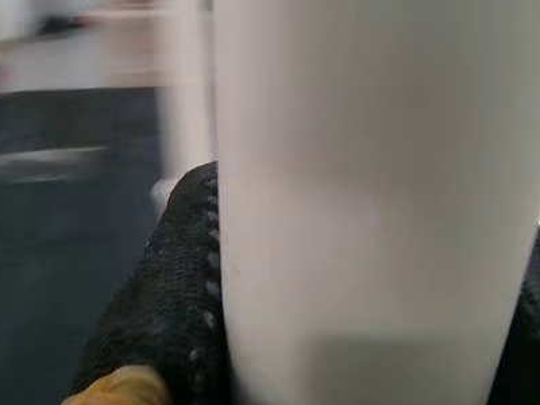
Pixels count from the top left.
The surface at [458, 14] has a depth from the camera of 5.5 cm.
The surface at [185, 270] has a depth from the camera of 6.2 cm.
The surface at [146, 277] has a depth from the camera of 6.3 cm.
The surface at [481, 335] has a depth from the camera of 5.6 cm.
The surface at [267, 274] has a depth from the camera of 5.5 cm.
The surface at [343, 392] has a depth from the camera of 5.6 cm.
